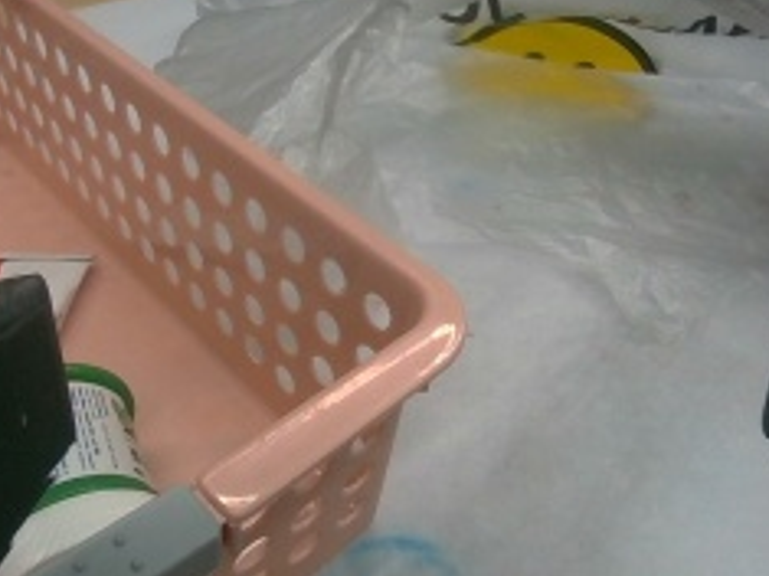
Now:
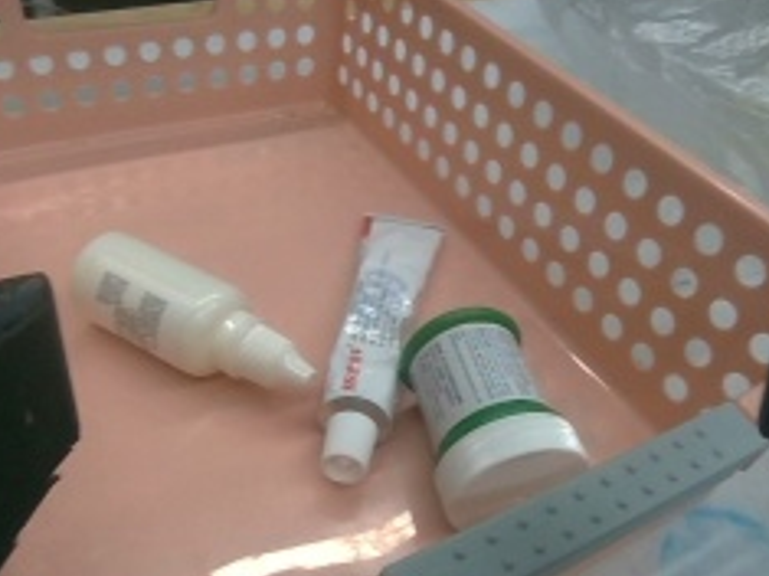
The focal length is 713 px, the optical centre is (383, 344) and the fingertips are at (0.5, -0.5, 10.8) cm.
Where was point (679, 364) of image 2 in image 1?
[313, 385]
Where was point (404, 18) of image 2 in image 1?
[2, 21]
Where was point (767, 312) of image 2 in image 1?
[360, 319]
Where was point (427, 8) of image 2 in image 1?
[16, 8]
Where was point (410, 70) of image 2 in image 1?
[26, 81]
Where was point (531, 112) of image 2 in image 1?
[125, 119]
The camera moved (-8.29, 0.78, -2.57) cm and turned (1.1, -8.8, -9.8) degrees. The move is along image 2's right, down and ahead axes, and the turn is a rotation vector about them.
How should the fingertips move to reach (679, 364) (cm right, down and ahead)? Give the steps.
Same point in image 1: (313, 385)
Lens distortion: small
Corrected for the turn = (313, 385) rotated by (-1.1, 8.8, 9.8) degrees = (415, 395)
Parallax in x = 415 - 679 = -264 px
Pixels from centre = 415 - 383 = 32 px
Depth = (focal length * move right - pixels from centre * move ahead) / parallax = (713 * (-8.29) - 32 * (-2.57)) / (-264) = (-5910.77 - (-82.24)) / (-264) = -5828.53 / (-264) = 22.1 cm
Right of the camera = (x - centre x) * depth / focal length = (679 - 383) * 22.1 / 713 = 9.2 cm
Down from the camera = (y - centre y) * depth / focal length = (364 - 344) * 22.1 / 713 = 0.6 cm
From the fingertips = (right, down, depth) - fingertips = (9.2, 0.6, 22.1) - (0.5, -0.5, 10.8) = (8.7, 1.1, 11.3) cm
Would closing now pinch that exact spot? no
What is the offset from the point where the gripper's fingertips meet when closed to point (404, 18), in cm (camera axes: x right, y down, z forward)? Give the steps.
Same point in image 1: (2, 21)
Lens distortion: small
Corrected for the turn = (2, 21) rotated by (-1.1, 8.8, 9.8) degrees = (189, 9)
Parallax in x = 189 - 404 = -215 px
Pixels from centre = 189 - 383 = -194 px
Depth = (focal length * move right - pixels from centre * move ahead) / parallax = (713 * (-8.29) - (-194) * (-2.57)) / (-215) = (-5910.77 - 498.58) / (-215) = -6409.35 / (-215) = 29.8 cm
Right of the camera = (x - centre x) * depth / focal length = (404 - 383) * 29.8 / 713 = 0.9 cm
Down from the camera = (y - centre y) * depth / focal length = (18 - 344) * 29.8 / 713 = -13.6 cm
From the fingertips = (right, down, depth) - fingertips = (0.9, -13.6, 29.8) - (0.5, -0.5, 10.8) = (0.4, -13.1, 19.0) cm
Would closing now pinch that exact spot? no
